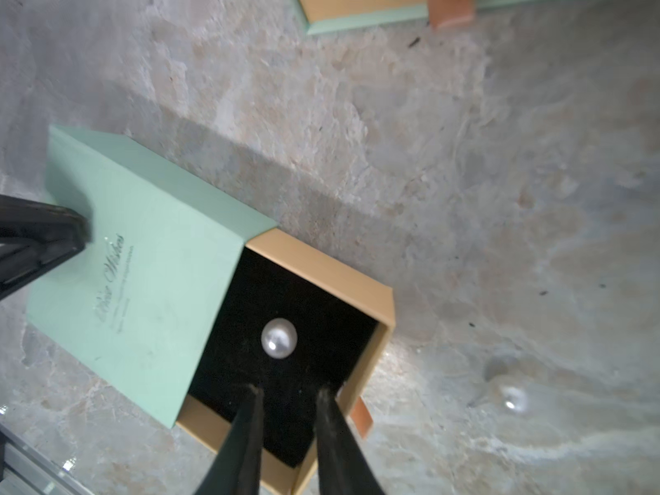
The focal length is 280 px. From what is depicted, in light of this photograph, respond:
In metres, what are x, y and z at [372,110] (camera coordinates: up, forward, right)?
(0.050, 0.111, 0.016)

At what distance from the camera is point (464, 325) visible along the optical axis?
0.121 m

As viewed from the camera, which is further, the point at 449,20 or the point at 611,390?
the point at 611,390

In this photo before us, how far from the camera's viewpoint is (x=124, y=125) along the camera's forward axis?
128 millimetres

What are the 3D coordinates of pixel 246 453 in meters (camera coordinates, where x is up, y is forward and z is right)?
(-0.047, 0.065, -0.021)

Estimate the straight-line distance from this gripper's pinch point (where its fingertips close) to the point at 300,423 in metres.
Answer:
0.030

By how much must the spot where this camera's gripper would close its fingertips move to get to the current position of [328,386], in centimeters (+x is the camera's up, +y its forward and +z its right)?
(-0.1, 1.8, 1.1)

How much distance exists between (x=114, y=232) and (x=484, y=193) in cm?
14.3

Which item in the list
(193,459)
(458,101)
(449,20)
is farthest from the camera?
(193,459)

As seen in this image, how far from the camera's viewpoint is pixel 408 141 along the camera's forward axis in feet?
0.364

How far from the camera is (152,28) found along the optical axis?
11.7cm

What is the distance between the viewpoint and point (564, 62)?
10.1cm

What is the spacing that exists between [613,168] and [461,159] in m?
0.045

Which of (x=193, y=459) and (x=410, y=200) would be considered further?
(x=193, y=459)

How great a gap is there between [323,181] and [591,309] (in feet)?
0.351

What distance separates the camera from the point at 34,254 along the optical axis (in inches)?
3.65

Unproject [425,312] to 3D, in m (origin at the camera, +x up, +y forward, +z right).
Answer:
(-0.025, 0.122, 0.039)

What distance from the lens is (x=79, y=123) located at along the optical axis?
13.1cm

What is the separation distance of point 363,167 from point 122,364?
13.2cm

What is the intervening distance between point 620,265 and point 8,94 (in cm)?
29.5

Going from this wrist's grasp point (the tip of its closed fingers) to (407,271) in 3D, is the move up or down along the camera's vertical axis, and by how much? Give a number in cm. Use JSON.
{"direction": "up", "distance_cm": 4.2}

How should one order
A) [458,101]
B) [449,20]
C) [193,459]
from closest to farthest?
[449,20] < [458,101] < [193,459]

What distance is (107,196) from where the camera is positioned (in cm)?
9.7

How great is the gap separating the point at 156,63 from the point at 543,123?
159 mm

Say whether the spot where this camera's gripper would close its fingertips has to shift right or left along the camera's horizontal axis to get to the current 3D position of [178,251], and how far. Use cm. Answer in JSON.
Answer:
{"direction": "left", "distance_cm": 4.4}

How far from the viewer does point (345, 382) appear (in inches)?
4.35
